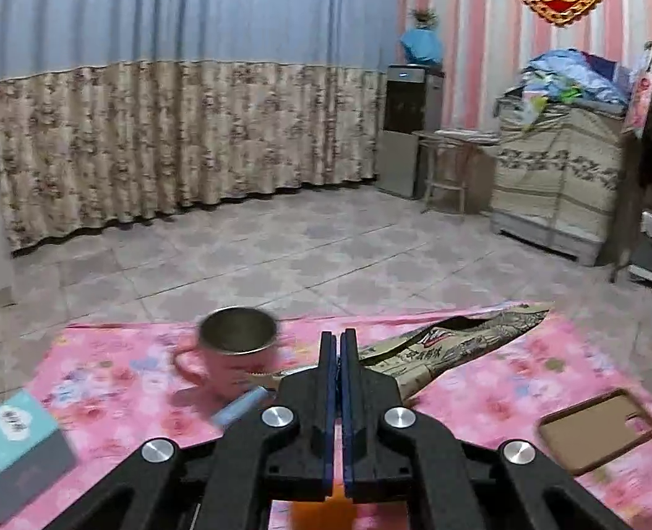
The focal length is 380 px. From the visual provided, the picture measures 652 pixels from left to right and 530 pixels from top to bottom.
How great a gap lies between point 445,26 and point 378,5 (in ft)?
1.854

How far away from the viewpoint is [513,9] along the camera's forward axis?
2013mm

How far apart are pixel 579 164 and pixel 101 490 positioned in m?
2.228

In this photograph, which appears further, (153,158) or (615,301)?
(153,158)

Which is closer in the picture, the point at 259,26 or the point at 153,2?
the point at 153,2

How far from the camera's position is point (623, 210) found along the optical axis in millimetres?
1697

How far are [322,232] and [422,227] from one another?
0.619 m

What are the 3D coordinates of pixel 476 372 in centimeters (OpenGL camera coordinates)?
(16.3, -11.8, -38.3)

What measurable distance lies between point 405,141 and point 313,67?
882 millimetres

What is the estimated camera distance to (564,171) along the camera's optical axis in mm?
1758

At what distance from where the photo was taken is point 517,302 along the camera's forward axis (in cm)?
145.9

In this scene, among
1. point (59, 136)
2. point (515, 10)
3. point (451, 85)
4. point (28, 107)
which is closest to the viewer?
point (28, 107)

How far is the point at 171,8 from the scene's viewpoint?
5.544ft

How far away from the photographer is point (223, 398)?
13.45 inches

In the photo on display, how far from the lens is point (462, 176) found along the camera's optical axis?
8.418 feet

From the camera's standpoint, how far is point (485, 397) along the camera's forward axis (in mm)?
349

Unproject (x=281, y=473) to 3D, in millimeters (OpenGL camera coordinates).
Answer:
(-9, -41, -66)

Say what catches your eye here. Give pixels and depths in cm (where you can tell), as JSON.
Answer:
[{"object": "pink floral tablecloth", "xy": [492, 400], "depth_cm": 34.4}, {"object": "pink mug", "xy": [232, 350]}, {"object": "beige printed snack wrapper", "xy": [461, 344], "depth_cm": 14.2}, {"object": "brown phone case", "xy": [597, 428], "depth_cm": 28.6}, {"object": "blue stick packet", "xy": [238, 409]}, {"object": "teal box", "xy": [9, 449]}]
